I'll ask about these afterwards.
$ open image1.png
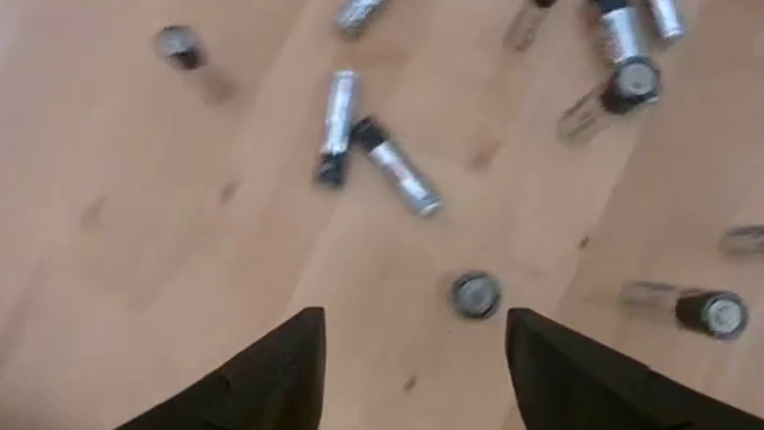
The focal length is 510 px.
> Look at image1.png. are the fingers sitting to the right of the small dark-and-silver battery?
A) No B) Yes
A) No
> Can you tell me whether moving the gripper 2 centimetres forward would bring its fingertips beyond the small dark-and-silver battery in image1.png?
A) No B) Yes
A) No
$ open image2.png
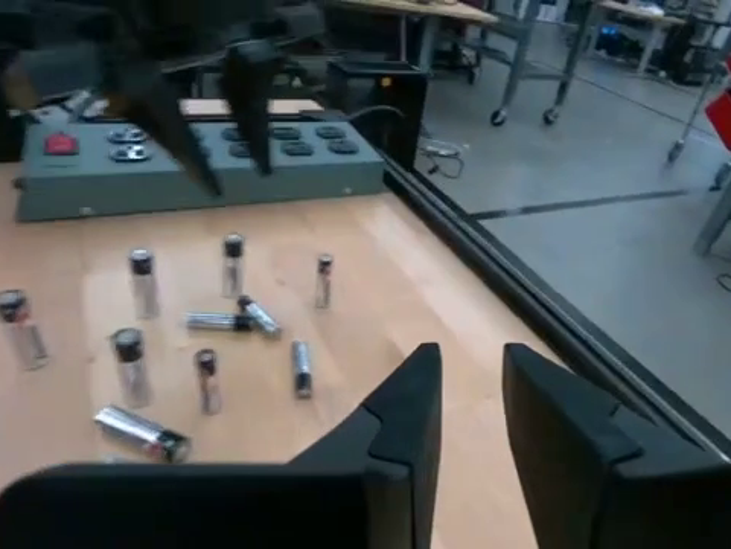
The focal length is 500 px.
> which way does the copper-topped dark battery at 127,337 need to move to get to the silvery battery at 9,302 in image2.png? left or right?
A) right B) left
B) left
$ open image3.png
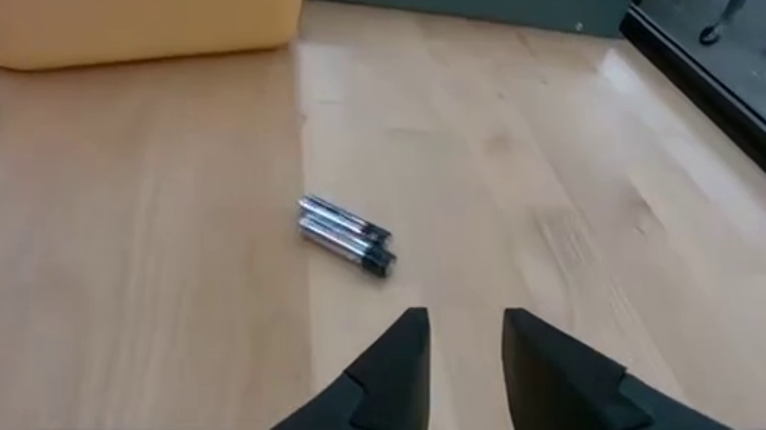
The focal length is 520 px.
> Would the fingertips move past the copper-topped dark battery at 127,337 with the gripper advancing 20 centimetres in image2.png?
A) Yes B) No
A) Yes
